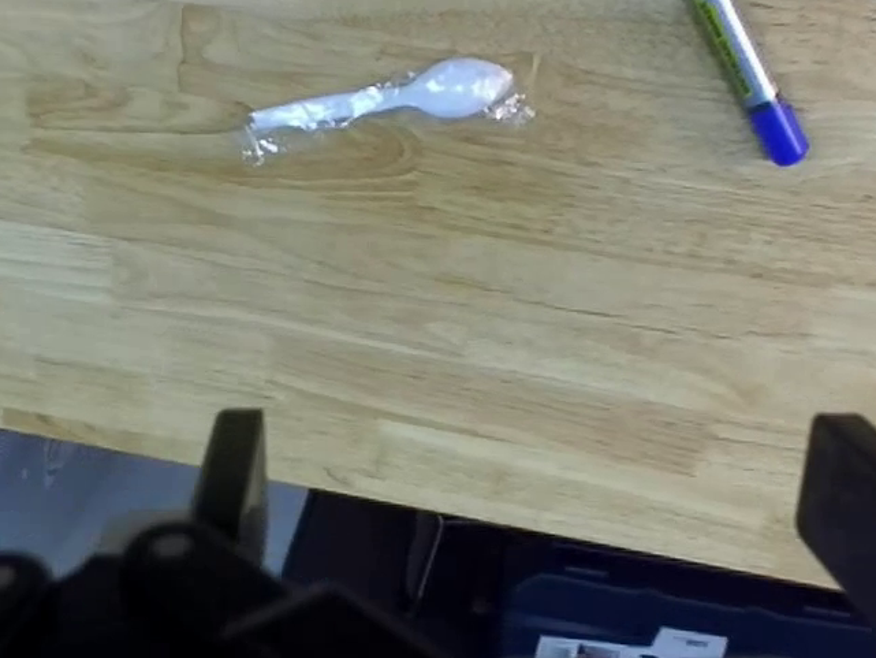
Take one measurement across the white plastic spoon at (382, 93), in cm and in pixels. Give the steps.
Actual span: about 11.9 cm
Endpoints: (299, 100), (513, 84)
Span in pixels = sqrt((513 - 299)^2 + (100 - 84)^2) = 215 px
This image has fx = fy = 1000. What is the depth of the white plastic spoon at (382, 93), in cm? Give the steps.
Distance = focal length * actual span / span in pixels = 1000 * 11.9 / 215 = 55.3 cm
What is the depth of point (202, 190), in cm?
60.8
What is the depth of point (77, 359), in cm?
69.1
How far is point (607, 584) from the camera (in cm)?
97.2
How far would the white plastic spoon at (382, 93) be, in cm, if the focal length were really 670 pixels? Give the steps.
Distance = focal length * actual span / span in pixels = 670 * 11.9 / 215 = 37.1 cm
